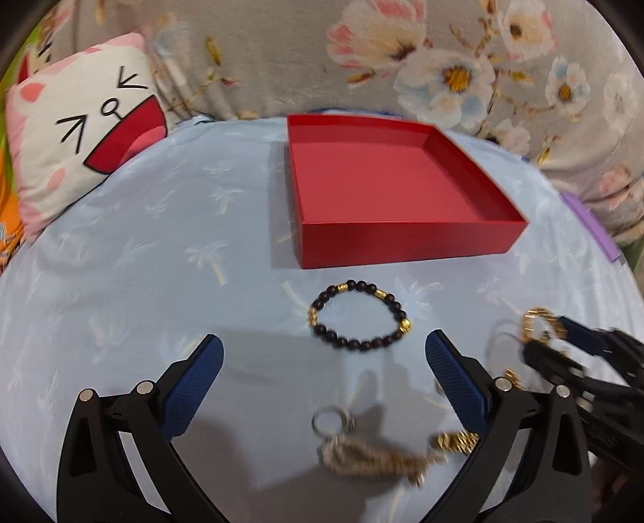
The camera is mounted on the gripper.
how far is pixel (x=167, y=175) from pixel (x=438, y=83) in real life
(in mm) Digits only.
515
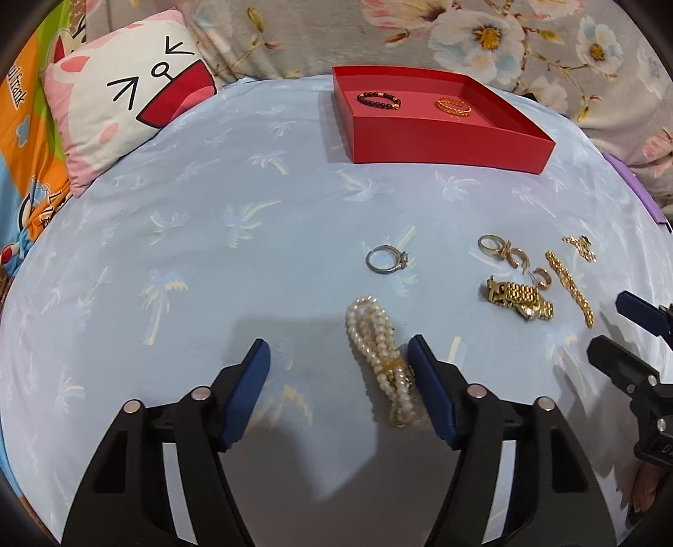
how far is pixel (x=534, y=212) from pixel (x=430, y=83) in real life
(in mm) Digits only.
307
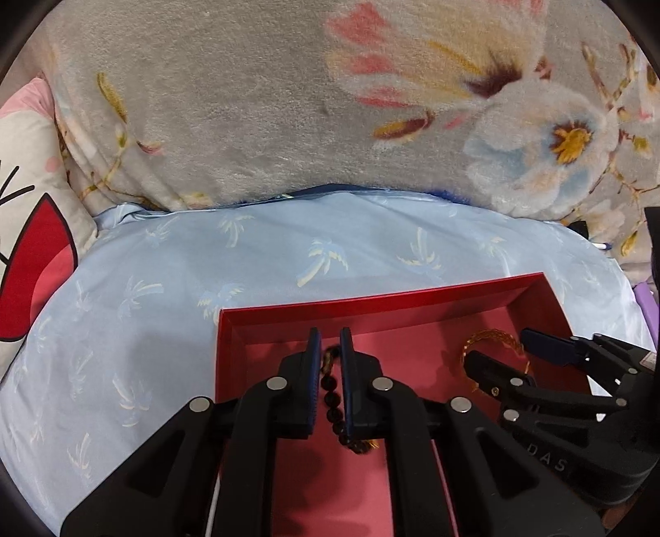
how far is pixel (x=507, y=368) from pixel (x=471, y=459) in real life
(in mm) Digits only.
88
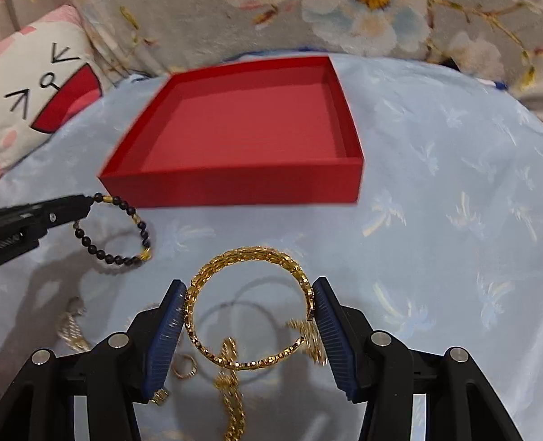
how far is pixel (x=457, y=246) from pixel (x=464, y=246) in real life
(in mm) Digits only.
8
